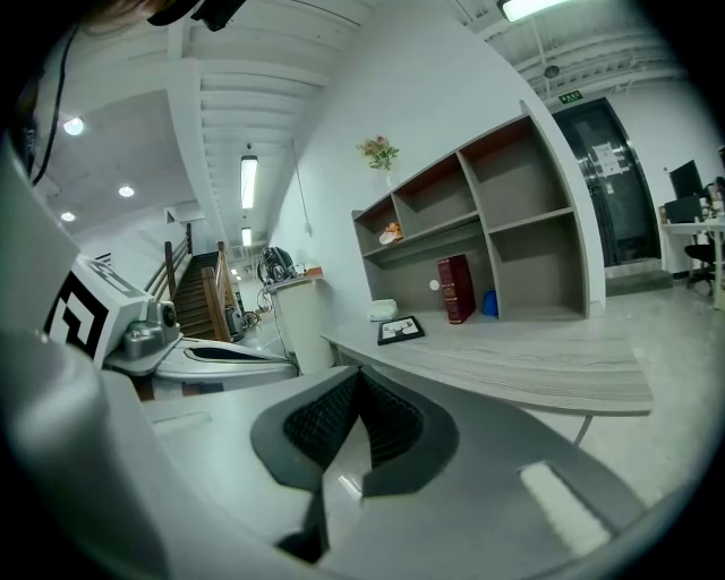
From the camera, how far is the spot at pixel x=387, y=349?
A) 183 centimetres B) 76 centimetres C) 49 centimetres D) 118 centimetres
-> C
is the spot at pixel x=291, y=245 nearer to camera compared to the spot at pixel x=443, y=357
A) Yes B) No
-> B
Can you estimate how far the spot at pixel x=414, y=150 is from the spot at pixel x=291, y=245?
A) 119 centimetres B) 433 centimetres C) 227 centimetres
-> C
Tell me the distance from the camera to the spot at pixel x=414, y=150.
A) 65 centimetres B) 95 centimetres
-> A
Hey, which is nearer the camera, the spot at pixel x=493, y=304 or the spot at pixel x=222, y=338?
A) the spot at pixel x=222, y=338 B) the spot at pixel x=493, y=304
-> B
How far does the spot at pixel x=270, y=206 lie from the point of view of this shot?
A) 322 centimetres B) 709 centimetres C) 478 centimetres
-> A
